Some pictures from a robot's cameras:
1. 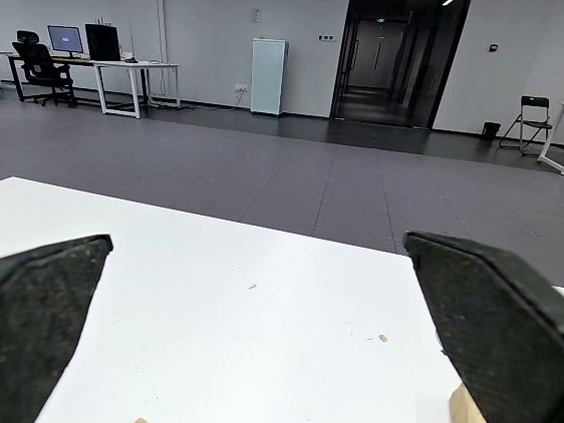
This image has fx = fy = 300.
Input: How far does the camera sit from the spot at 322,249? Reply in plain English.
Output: The camera is 0.403 metres from the spot at 322,249.
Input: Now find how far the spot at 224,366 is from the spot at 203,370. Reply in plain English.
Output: Somewhere around 0.017 metres.
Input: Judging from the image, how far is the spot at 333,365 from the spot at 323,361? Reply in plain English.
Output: My estimate is 0.008 metres.
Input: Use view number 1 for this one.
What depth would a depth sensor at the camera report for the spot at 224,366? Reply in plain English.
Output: It's about 0.238 metres away.
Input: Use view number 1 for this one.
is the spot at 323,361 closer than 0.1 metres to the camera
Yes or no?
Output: no
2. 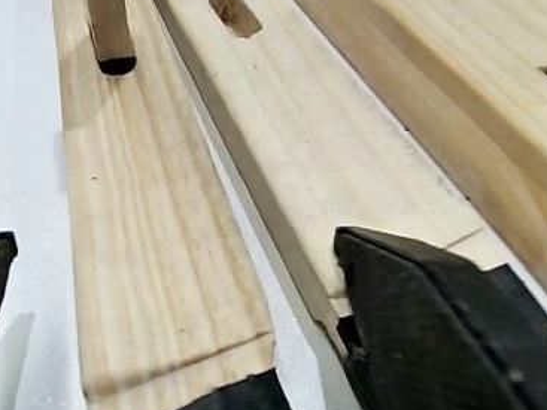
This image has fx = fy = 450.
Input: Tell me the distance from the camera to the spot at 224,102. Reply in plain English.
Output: It's 0.144 metres away.
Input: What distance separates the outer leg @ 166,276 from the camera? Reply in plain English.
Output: Roughly 0.097 metres.
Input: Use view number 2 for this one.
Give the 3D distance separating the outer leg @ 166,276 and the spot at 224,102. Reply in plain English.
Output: I'd say 0.067 metres.
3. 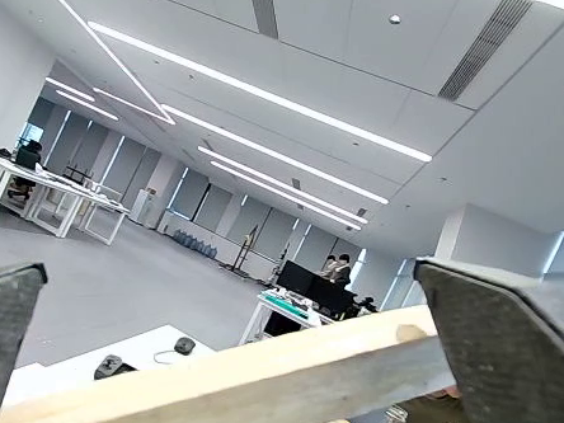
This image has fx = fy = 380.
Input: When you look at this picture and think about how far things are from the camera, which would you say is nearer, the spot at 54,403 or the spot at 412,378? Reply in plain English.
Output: The spot at 54,403 is closest.
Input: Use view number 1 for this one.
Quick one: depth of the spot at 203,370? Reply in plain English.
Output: About 0.232 metres.
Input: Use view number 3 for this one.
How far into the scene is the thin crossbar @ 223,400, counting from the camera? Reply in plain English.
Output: Approximately 0.091 metres.
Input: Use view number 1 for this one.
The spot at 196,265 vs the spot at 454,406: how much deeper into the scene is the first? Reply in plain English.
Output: It's 0.134 metres farther away.
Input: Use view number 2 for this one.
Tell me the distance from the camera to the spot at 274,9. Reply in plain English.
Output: Estimated at 0.185 metres.
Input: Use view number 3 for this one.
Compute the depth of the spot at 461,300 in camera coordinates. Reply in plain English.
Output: Its depth is about 0.081 metres.
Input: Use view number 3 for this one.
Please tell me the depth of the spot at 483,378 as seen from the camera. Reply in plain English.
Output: Maybe 0.076 metres.
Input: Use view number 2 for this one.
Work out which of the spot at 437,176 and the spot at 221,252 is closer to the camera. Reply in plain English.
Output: The spot at 221,252 sits closer.
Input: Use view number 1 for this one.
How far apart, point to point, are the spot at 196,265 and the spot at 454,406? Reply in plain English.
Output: Best guess: 0.276 metres.
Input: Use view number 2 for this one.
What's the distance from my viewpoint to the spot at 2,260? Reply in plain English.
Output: 0.086 metres.
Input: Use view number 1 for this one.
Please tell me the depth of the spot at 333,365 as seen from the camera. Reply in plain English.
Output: It's about 0.247 metres away.
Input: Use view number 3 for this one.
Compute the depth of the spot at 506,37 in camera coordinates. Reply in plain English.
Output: Depth: 2.356 metres.
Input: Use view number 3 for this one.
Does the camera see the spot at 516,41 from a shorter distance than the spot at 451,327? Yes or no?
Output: no
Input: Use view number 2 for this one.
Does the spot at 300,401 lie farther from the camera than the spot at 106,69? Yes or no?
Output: no
